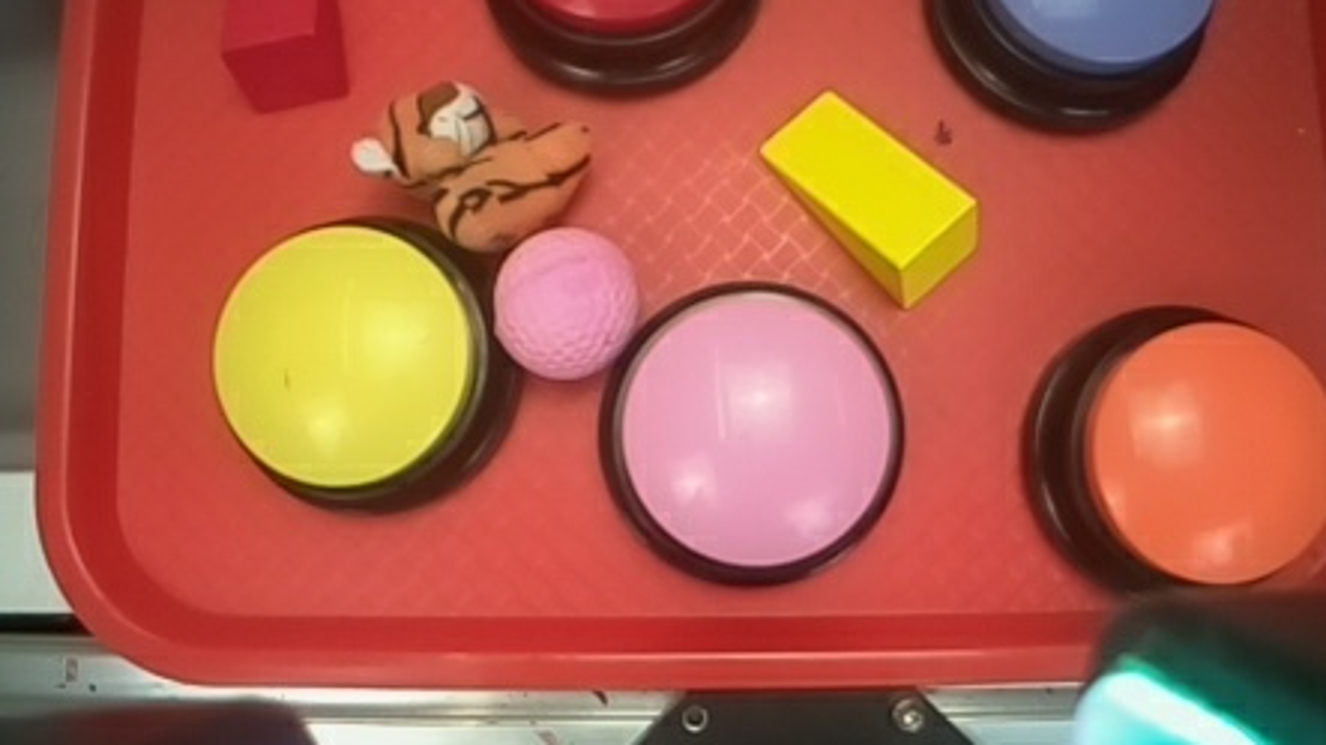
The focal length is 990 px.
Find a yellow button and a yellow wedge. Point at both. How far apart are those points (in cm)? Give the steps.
Yellow button: at (348, 366), depth ≈ 25.7 cm
Yellow wedge: at (872, 195), depth ≈ 28.5 cm
Gap across the image ≈ 15.0 cm
Depth gap = 28.5 - 25.7 = 2.8 cm
Total distance = sqrt(gap across the image^2 + depth gap^2) = sqrt(15.0^2 + 2.8^2) = 15.3 cm
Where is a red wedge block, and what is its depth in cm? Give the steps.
Location: (285, 7)
Edges: (227, 17), (337, 5)
Apparent size = sqrt((337 - 227)^2 + (17 - 5)^2) = 111 px
Physical size ≈ 3.2 cm
Distance from the camera = focal length * physical size / apparent size = 990 * 3.2 / 111 = 28.5 cm
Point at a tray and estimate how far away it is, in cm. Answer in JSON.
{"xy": [142, 543], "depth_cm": 28.3}
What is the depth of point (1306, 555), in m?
0.285
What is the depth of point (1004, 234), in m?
0.300
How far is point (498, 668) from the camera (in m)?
0.273
